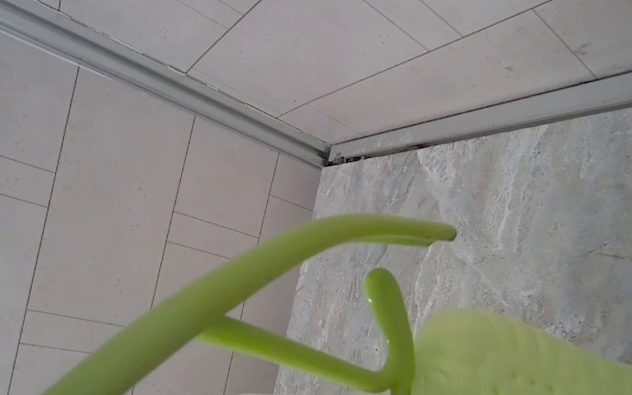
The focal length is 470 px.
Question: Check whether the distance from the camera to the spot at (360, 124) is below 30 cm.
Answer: No

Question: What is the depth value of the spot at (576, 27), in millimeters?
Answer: 334 mm

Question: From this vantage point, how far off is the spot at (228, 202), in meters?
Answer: 0.676 m

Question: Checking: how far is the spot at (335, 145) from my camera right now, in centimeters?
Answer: 69.7 cm

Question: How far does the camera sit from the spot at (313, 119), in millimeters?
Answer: 635 mm

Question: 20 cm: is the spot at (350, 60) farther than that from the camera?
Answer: Yes

